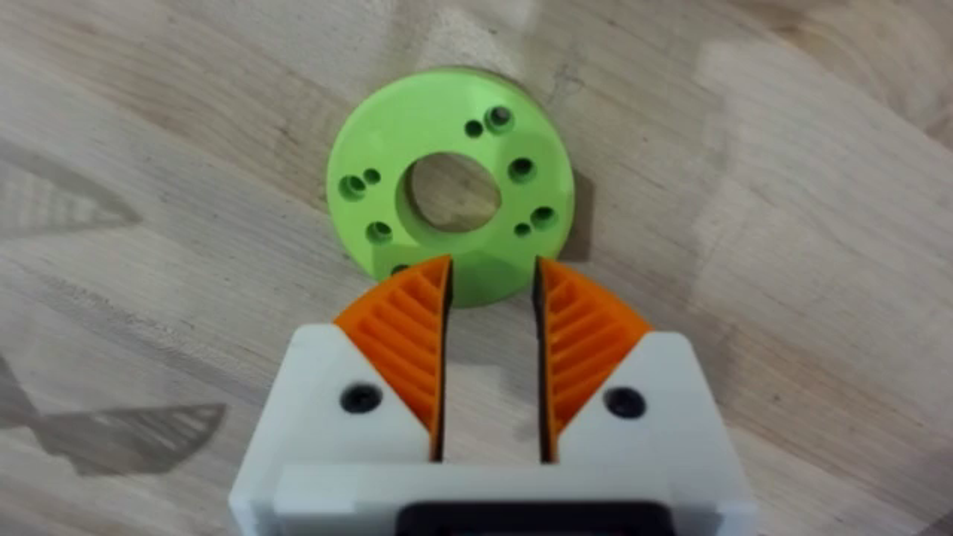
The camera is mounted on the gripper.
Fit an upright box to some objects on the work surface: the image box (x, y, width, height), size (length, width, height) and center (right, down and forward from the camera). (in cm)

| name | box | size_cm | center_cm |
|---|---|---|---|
| green plastic ring | [328, 68, 247, 239] | [8.7, 8.3, 2.0] | [-0.8, -3.1, 20.1] |

